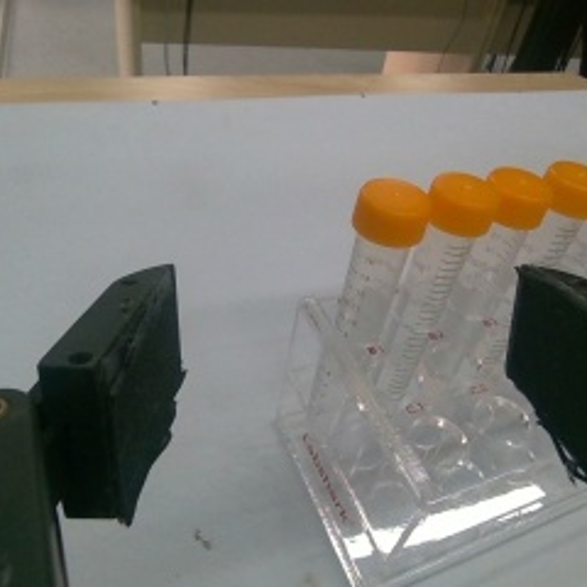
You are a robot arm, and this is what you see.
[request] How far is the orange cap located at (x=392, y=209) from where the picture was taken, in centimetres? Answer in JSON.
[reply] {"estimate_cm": 14.3}
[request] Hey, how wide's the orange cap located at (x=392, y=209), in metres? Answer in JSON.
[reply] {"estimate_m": 0.019}
